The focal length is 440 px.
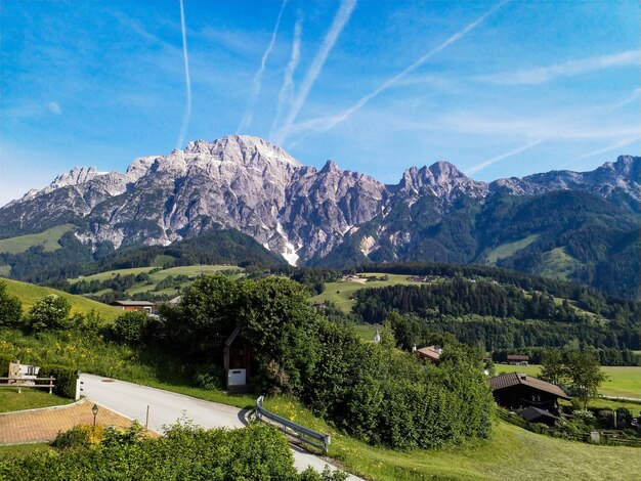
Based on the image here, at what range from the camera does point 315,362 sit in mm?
36094

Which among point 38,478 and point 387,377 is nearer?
point 38,478

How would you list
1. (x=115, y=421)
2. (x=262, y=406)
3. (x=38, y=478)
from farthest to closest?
1. (x=262, y=406)
2. (x=115, y=421)
3. (x=38, y=478)

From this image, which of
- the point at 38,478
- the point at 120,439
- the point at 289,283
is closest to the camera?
the point at 38,478

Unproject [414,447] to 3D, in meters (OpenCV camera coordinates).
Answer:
(7.43, 16.44, 35.22)

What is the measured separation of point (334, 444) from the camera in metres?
27.9

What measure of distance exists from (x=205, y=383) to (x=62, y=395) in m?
10.6

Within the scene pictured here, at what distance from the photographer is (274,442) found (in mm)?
20438

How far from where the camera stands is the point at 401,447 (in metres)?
34.6

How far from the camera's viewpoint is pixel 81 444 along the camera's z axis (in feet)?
68.3

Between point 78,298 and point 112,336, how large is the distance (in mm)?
36819

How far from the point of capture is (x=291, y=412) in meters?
31.7

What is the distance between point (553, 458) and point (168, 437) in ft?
121

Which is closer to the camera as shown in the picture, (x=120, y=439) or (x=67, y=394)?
(x=120, y=439)

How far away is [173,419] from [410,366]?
2229 centimetres

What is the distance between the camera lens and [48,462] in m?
15.2

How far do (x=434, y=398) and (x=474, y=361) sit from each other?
74.3 ft

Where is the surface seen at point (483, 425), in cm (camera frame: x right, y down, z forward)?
(1575, 1782, 4284)

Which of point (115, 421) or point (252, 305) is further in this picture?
point (252, 305)

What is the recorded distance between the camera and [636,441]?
185ft

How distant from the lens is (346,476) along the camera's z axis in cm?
1939

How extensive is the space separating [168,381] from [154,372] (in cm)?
197

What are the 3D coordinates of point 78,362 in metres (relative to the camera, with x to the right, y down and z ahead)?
(-21.79, 11.01, 39.97)
